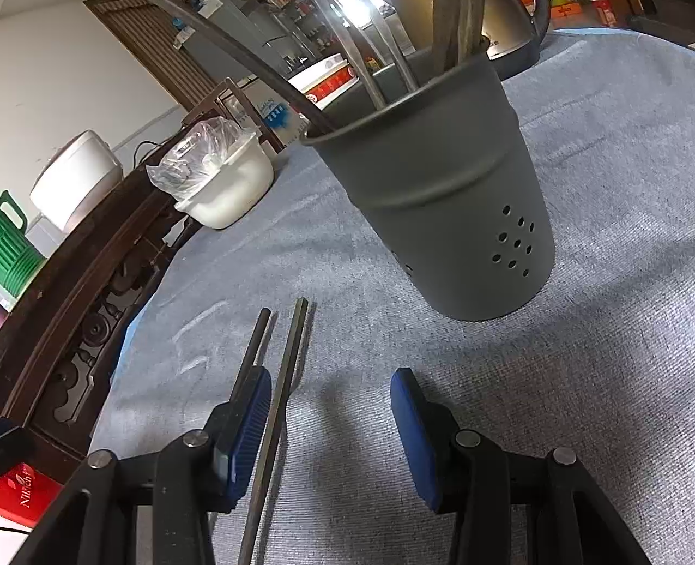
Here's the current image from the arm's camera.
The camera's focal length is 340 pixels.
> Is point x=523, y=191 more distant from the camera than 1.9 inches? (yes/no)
Yes
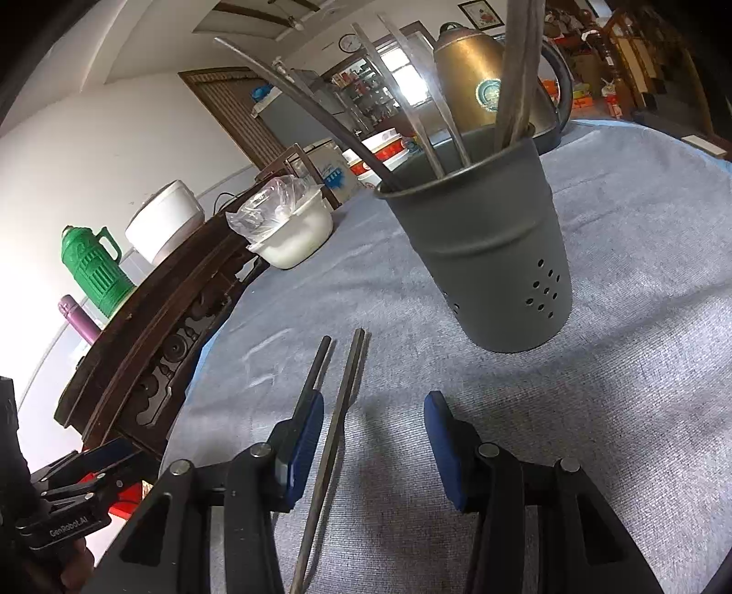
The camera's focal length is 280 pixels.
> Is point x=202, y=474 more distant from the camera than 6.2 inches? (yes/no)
No
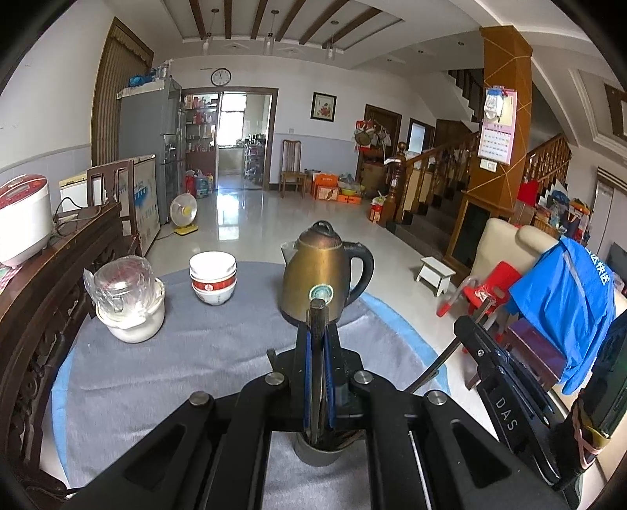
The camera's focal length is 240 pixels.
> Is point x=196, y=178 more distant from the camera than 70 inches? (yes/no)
Yes
